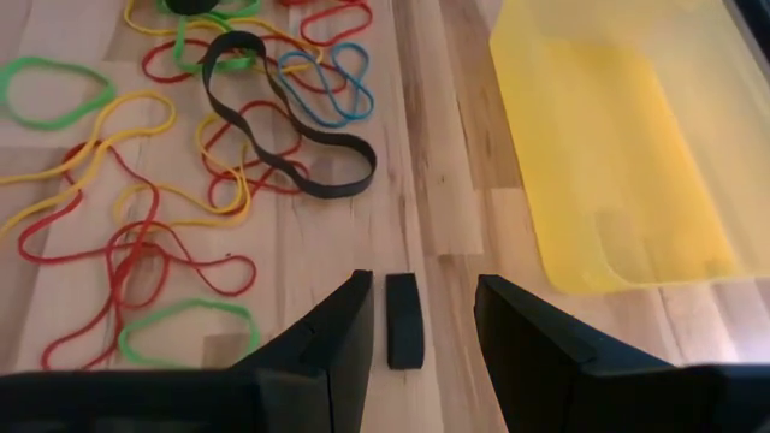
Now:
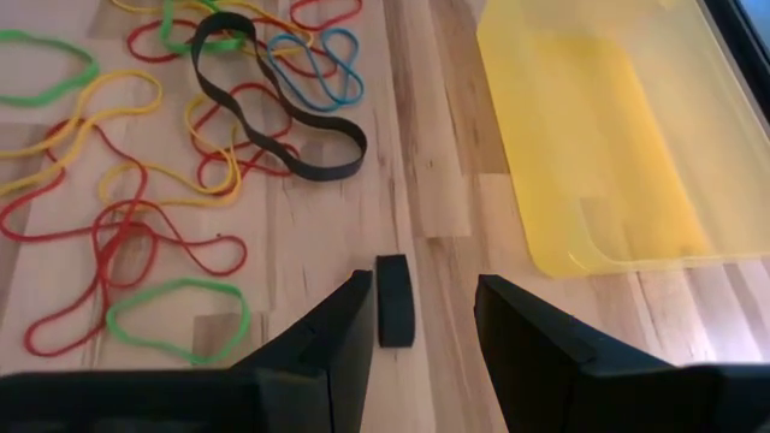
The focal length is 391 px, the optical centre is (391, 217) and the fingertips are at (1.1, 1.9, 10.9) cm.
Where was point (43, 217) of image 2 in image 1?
[61, 238]
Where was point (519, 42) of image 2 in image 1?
[533, 50]
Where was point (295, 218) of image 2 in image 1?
[304, 237]
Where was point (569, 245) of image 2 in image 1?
[584, 262]
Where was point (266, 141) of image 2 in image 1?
[275, 159]
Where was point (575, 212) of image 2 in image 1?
[590, 226]
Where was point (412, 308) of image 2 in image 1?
[421, 328]
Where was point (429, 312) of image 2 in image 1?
[439, 331]
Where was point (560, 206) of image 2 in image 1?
[574, 223]
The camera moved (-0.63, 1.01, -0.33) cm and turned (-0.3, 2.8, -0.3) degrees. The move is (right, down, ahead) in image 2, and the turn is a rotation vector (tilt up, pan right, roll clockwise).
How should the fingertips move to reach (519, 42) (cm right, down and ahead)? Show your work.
In image 1: (533, 50)
Lens distortion: small
Corrected for the turn = (533, 50) rotated by (0.3, -2.8, 0.3) degrees = (513, 51)
Shift in y = 51 - 42 = 9 px, too small to triangulate
Depth ≈ 27.5 cm
Right of the camera = (x - centre x) * depth / focal length = (519 - 391) * 27.5 / 391 = 9.0 cm
Down from the camera = (y - centre y) * depth / focal length = (42 - 217) * 27.5 / 391 = -12.3 cm
Offset = (right, down, depth) - fingertips = (9.0, -12.3, 27.5) - (1.1, 1.9, 10.9) = (7.9, -14.2, 16.6) cm
Is that point where the fingertips would close? no
